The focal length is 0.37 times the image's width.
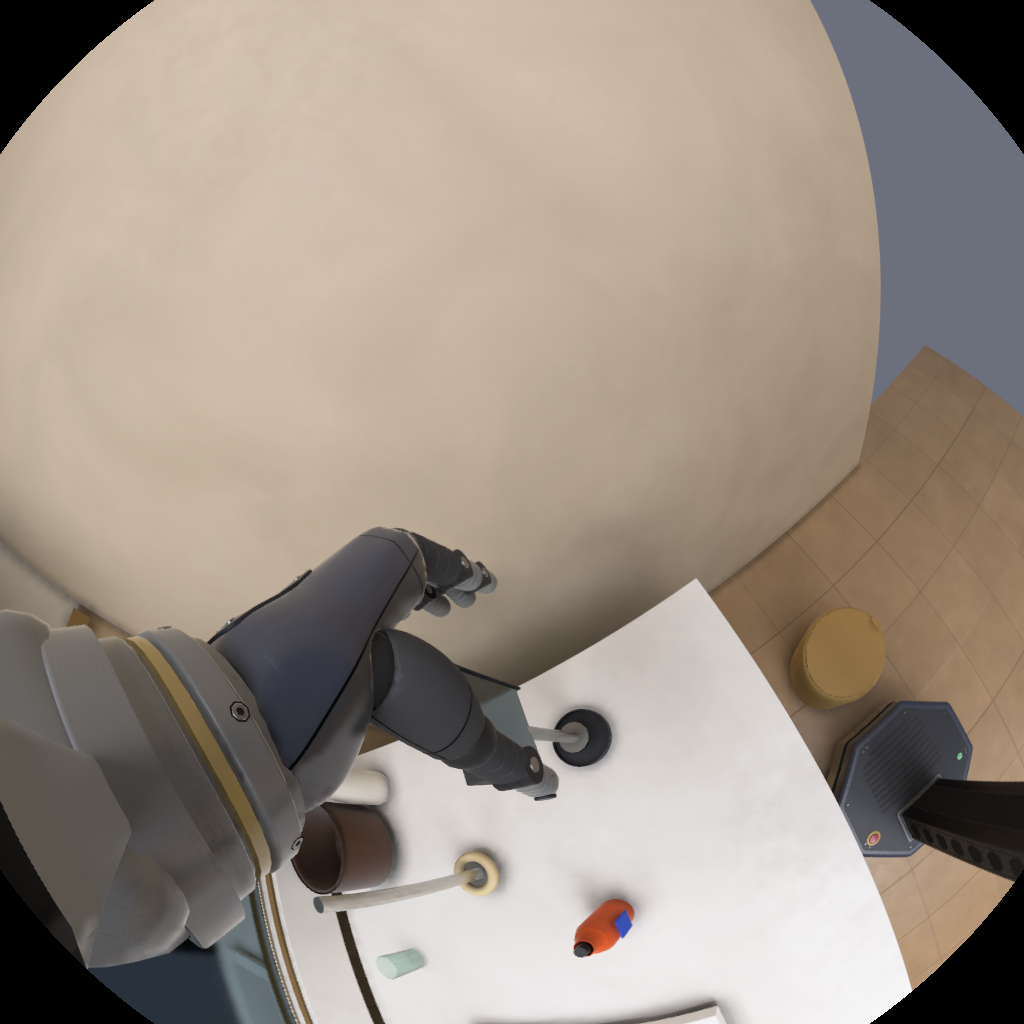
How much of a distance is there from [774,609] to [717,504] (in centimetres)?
61.8

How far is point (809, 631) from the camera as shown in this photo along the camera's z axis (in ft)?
2.829

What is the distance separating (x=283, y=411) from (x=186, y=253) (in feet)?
0.970

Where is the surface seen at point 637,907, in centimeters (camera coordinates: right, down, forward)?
(20.7, 65.1, 34.6)

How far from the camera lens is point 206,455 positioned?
1.558ft

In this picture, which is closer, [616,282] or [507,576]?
[616,282]

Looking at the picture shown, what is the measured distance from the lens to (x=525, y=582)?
0.931m

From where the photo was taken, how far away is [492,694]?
1.394 ft

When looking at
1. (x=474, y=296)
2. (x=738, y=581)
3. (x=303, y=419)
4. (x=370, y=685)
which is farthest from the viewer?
(x=738, y=581)

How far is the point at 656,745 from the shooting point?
0.519 metres

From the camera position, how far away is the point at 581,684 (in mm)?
657

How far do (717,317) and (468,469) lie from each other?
0.570 meters

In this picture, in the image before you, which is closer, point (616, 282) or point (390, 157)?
point (390, 157)

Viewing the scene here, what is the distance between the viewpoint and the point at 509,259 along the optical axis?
0.447 m

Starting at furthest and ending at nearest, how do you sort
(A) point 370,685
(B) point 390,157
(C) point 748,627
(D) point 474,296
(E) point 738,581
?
(E) point 738,581, (C) point 748,627, (D) point 474,296, (B) point 390,157, (A) point 370,685

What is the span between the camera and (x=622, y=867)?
409 mm

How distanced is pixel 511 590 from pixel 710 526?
2.102 feet

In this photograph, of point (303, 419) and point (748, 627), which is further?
point (748, 627)

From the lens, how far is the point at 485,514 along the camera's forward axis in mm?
745

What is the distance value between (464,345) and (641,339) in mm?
311

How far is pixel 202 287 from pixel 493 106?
457 mm

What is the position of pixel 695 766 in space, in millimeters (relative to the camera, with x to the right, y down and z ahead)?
(298, 414, 464)

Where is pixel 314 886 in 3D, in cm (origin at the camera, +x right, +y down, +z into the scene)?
(-43.7, 82.8, 44.8)
